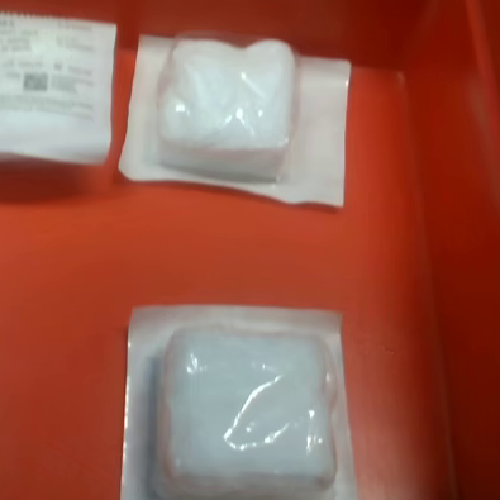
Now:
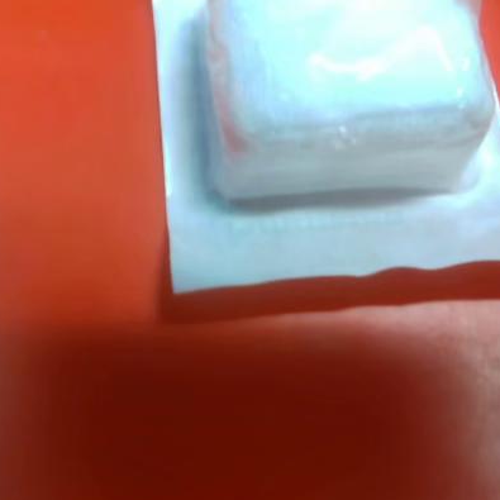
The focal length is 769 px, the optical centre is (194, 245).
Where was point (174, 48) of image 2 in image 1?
[138, 376]
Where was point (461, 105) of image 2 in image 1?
[312, 475]
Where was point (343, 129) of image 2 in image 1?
[237, 481]
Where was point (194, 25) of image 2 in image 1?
[154, 361]
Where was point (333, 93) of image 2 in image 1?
[232, 457]
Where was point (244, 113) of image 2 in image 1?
[174, 462]
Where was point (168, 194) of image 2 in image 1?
[123, 492]
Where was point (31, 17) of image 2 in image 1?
[43, 339]
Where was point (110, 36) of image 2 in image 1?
[96, 359]
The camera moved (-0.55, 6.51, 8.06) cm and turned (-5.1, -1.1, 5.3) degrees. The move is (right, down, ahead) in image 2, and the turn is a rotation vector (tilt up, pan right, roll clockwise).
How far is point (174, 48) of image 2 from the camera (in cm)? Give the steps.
Match in image 1: (138, 376)
Lens distortion: small
Corrected for the turn = (138, 376) rotated by (5.1, 1.1, -5.3) degrees = (162, 310)
Shift in y = 310 - 48 = 262 px
Pixels from centre = 310 - 245 = 65 px
Depth = (focal length * move down - pixels from centre * move ahead) / shift = (769 * 6.51 - 65 * 8.06) / 262 = (5006.19 - 523.9) / 262 = 4482.29 / 262 = 17.1 cm
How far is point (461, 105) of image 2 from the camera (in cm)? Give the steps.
Match in image 1: (312, 475)
Lens distortion: small
Corrected for the turn = (312, 475) rotated by (5.1, 1.1, -5.3) degrees = (342, 391)
Shift in y = 391 - 105 = 286 px
Pixels from centre = 391 - 245 = 146 px
Depth = (focal length * move down - pixels from centre * move ahead) / shift = (769 * 6.51 - 146 * 8.06) / 286 = (5006.19 - 1176.76) / 286 = 3829.43 / 286 = 13.4 cm
